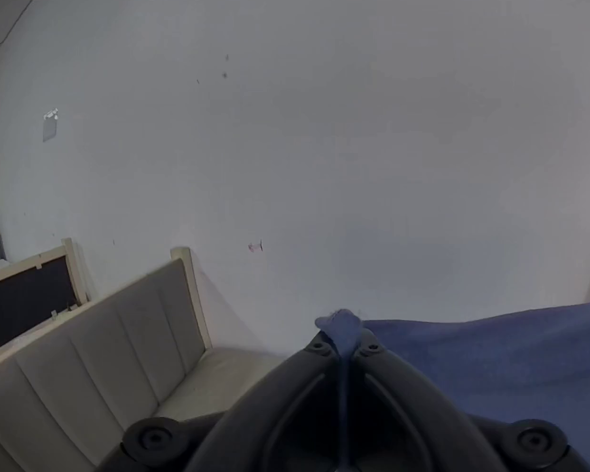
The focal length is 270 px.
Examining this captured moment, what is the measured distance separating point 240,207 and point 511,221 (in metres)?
0.81

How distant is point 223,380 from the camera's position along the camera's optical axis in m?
0.79

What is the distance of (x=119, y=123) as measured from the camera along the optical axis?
0.89 m

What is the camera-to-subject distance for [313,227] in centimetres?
77.4

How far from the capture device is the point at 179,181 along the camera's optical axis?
86.7 cm

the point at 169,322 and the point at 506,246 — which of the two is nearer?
the point at 506,246

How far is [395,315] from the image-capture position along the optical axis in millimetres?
770

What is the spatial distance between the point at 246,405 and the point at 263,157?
754mm

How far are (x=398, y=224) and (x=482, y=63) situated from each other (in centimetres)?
53.1

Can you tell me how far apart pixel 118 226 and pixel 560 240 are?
1631 mm

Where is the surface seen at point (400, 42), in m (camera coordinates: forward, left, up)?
(0.566, -0.265, 0.528)

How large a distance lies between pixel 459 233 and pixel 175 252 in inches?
35.95

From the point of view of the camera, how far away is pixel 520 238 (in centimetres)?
59.9

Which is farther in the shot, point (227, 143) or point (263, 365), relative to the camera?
point (263, 365)

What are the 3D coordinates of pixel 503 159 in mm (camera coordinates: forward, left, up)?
(563, -562, 206)

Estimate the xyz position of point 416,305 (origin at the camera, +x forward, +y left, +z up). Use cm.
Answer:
(74.4, -35.8, -21.8)

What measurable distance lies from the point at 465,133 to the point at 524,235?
35.7 centimetres

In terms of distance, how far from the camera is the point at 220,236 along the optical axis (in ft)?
2.86

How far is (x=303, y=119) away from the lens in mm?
703

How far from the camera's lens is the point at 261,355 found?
91.1cm

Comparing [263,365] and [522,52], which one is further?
[263,365]
